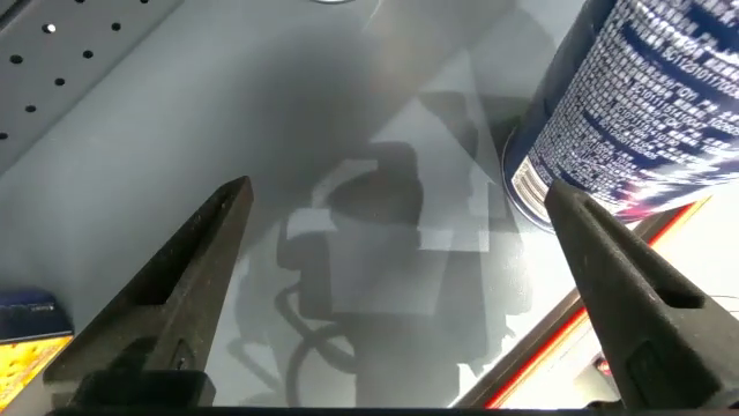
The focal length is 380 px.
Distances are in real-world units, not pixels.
Prompt: Between the spot at pixel (310, 99) and the spot at pixel (301, 105), what's the distance?
Response: Approximately 5 millimeters.

Prompt: Taking the spot at pixel (45, 395) as the closer one, how much farther is the spot at pixel (301, 105)?
Response: Approximately 140 millimeters.

Prompt: Is the spot at pixel (517, 400) nearer than 70 millimeters to the camera or not? Yes or no?
Response: No.

Prompt: From where the camera stands, is the spot at pixel (310, 99) or the spot at pixel (195, 281) closer?
Response: The spot at pixel (195, 281).

Prompt: Camera distance of the spot at pixel (343, 223)?
Response: Approximately 185 millimeters.

Prompt: what is distance of the spot at pixel (461, 35) to the camera
Response: Approximately 192 millimeters.

Prompt: How far from the spot at pixel (517, 400) is the spot at pixel (343, 223)?
Response: Approximately 112 millimeters.

Prompt: If I drew a straight line from the spot at pixel (195, 281) to the spot at pixel (45, 395), how long would it be?
Response: Approximately 31 millimeters.

